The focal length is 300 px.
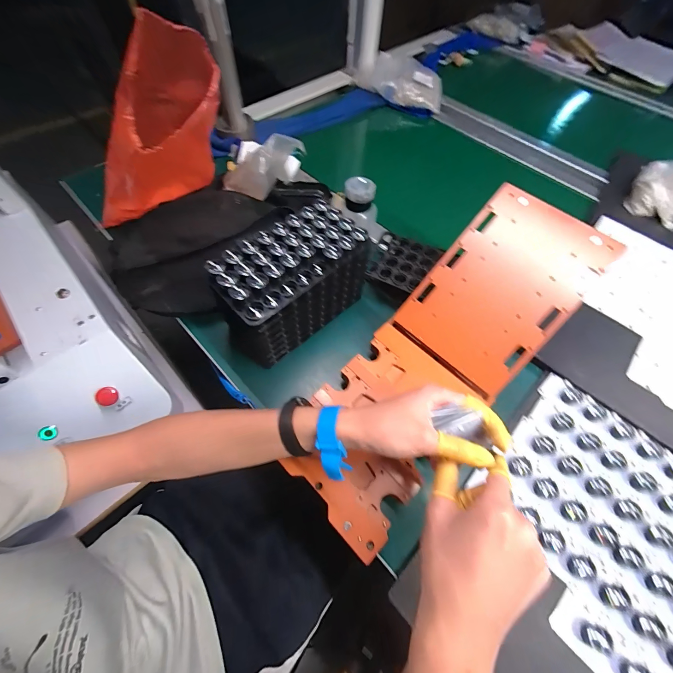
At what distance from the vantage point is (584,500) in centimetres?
35.6

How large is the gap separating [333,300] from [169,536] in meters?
0.429

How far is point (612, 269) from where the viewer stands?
19.82 inches

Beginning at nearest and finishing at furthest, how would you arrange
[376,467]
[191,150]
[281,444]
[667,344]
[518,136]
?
[281,444]
[376,467]
[667,344]
[191,150]
[518,136]

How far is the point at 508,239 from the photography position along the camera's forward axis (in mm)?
391

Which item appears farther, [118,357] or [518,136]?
[518,136]

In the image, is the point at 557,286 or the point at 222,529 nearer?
the point at 557,286

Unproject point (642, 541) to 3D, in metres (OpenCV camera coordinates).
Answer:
(0.343, 0.230, 0.339)

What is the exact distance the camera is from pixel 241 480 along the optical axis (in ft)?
1.753

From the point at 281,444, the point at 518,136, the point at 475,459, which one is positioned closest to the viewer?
the point at 475,459

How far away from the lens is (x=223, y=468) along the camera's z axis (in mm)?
333

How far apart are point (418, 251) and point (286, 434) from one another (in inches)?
13.57

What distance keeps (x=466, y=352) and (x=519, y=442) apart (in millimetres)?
132

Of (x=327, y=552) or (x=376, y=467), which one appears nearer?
(x=376, y=467)

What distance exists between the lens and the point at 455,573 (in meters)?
0.214

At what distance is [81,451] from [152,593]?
0.246 m

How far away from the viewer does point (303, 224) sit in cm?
38.7

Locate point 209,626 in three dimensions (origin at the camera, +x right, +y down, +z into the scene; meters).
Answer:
(-0.171, 0.392, 0.410)

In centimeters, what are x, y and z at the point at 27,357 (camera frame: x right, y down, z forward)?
(-44.4, 3.0, 43.5)

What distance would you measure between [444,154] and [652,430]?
0.735 metres

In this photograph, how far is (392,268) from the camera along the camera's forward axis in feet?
1.541

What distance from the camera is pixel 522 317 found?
371 mm

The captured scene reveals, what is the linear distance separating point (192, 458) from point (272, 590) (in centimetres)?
26.9
